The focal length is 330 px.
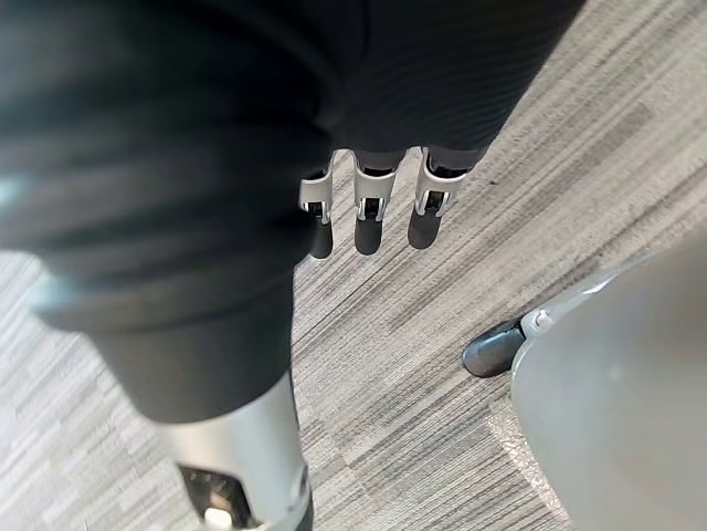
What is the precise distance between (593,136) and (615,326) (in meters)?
0.480

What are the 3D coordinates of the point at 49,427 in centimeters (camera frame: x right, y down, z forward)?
(-82.5, 41.2, 92.1)

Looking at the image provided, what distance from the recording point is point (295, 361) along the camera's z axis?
2.194 feet

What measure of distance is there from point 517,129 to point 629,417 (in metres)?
0.518

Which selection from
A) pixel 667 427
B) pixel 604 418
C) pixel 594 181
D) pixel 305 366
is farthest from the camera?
pixel 305 366

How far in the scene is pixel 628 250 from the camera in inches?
19.24

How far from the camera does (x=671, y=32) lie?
0.481m

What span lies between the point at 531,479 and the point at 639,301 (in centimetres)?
47.9

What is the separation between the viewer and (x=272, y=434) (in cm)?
6.8

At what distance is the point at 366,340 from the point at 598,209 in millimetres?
422

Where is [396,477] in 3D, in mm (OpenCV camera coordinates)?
(89, 346, 586)

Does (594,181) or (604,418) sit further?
(594,181)

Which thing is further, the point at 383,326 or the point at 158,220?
the point at 383,326

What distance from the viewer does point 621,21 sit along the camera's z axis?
506 mm

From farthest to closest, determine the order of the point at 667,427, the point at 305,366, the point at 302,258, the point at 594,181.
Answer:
the point at 305,366 > the point at 594,181 > the point at 667,427 > the point at 302,258

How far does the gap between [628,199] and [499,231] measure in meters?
0.178

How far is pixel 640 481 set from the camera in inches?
6.33

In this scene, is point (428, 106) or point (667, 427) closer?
point (428, 106)

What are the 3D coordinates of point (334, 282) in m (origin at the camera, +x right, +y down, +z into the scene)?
(-0.021, 0.007, 0.651)

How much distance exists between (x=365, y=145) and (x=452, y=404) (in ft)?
1.836

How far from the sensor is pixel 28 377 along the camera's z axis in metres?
0.974

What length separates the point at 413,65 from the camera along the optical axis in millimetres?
65

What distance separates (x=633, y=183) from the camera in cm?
49.2
